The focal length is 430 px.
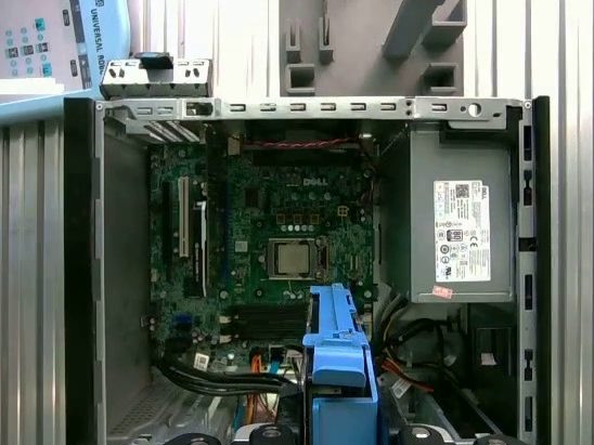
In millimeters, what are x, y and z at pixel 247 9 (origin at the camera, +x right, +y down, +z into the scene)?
(-56, -244, 493)

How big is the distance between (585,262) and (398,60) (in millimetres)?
316

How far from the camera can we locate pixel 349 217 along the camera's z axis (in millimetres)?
469

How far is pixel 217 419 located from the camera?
382 millimetres

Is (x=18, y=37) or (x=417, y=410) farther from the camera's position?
(x=18, y=37)

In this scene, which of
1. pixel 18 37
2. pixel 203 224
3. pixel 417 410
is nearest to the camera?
pixel 203 224

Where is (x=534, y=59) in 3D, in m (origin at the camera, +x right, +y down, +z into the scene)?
(0.274, -0.189, 0.483)

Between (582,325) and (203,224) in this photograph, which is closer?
(203,224)

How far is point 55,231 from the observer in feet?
1.623

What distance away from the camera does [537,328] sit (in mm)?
311

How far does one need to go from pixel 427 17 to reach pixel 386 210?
184mm

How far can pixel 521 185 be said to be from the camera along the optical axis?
314 mm

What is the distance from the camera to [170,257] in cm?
46.8

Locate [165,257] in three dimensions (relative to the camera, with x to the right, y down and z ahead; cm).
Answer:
(-14.2, 3.7, 46.6)

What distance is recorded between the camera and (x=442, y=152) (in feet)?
1.073

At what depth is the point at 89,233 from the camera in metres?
0.319

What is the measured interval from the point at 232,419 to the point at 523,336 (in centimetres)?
27.5

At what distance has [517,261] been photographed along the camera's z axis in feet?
1.039

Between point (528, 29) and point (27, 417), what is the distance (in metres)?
0.727

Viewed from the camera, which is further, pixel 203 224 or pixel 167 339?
pixel 167 339

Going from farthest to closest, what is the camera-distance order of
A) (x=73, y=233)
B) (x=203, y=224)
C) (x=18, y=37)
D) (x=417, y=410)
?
(x=18, y=37), (x=417, y=410), (x=203, y=224), (x=73, y=233)

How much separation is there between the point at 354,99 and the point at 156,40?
0.296m

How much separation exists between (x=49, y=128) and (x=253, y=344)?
1.110 feet
